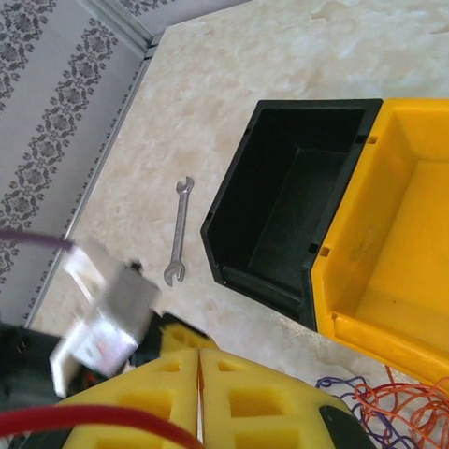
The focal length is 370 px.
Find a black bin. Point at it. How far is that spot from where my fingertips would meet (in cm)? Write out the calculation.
Where the fingertips would meet: at (196, 367), depth: about 9.3 cm
Black bin: at (275, 205), depth: about 39.4 cm
Ahead = object depth - fingertip depth = 39.4 - 9.3 = 30.1 cm
Right of the fingertips: about 8.7 cm
Down from the fingertips: about -6.0 cm
Distance = sqrt(ahead^2 + right^2 + down^2) = sqrt(30.1^2 + 8.7^2 + (-6.0)^2) = 31.9 cm
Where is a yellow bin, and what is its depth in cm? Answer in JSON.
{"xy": [402, 268], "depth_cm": 29.1}
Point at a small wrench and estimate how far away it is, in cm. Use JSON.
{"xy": [176, 268], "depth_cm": 45.8}
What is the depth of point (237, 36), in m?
0.55
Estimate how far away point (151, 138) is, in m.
0.61
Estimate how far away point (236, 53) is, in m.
0.54
